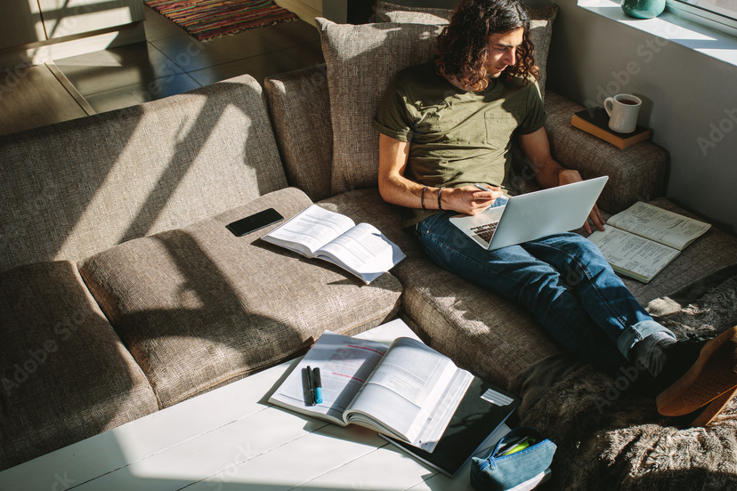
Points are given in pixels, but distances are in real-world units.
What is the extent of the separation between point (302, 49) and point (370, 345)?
3.32 metres

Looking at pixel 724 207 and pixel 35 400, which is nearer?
pixel 35 400

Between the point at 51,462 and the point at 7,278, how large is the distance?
0.71m

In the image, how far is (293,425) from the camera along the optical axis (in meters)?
1.52

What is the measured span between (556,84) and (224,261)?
1.54 meters

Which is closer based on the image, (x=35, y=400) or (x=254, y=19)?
(x=35, y=400)

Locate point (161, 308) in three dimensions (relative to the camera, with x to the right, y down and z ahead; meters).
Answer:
(-0.56, 0.17, 1.84)

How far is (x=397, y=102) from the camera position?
2.11 m

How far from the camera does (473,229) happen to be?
1.97 meters

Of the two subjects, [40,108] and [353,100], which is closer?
[353,100]

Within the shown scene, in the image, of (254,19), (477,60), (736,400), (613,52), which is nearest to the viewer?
(736,400)

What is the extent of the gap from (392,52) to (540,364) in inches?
44.8

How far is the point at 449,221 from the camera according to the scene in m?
2.02

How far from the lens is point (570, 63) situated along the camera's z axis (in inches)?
102

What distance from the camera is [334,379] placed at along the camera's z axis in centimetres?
160

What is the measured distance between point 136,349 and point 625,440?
1216 mm

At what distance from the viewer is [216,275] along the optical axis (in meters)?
1.96

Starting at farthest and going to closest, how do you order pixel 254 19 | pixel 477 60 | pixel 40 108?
pixel 254 19
pixel 40 108
pixel 477 60

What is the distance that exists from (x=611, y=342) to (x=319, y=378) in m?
0.74

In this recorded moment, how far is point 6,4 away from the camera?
13.6ft

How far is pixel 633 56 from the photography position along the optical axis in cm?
232

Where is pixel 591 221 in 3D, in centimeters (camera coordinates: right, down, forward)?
(73, -8, 215)

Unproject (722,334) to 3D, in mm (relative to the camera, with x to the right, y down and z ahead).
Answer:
(733, 185, 1361)
